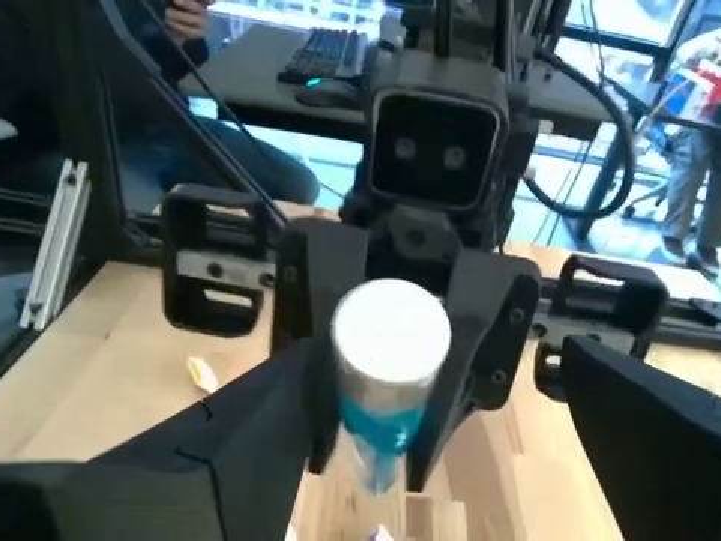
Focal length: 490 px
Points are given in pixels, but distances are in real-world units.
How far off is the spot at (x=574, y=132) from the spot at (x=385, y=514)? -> Best guess: 77 cm.
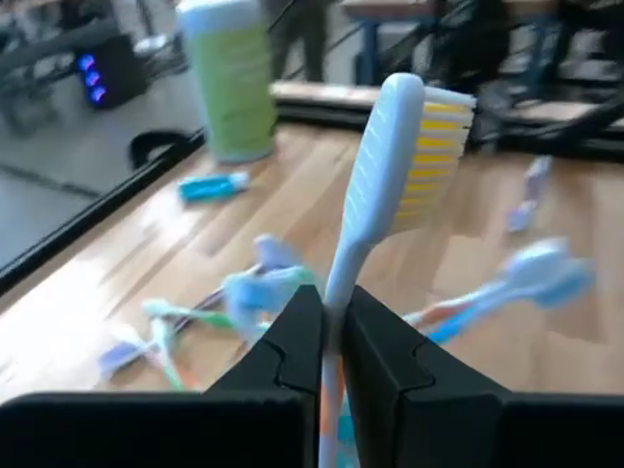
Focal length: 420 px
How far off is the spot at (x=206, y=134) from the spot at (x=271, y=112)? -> Best guess: 11 cm.
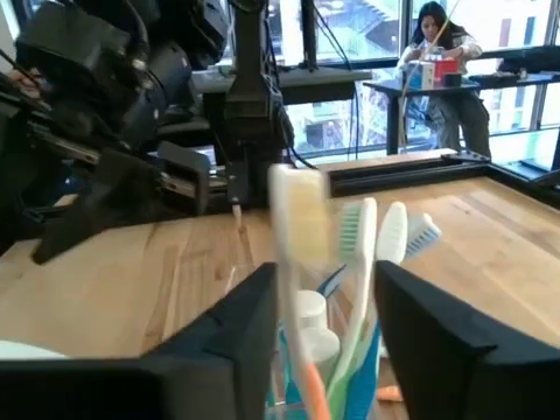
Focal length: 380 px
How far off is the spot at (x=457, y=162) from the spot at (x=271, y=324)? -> Best guess: 67 cm.
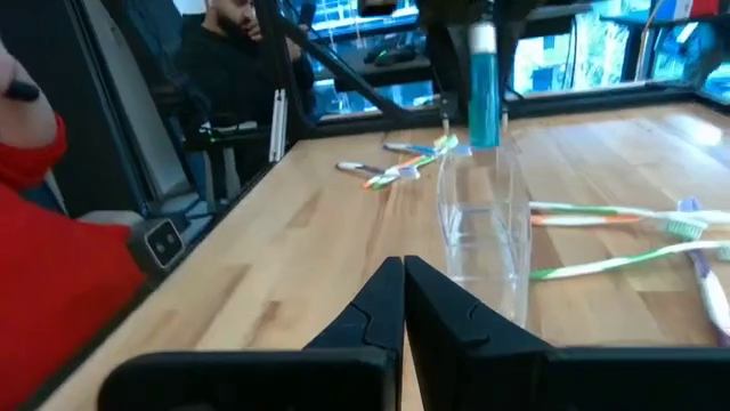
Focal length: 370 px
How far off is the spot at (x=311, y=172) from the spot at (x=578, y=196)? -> Best guess: 40 cm.
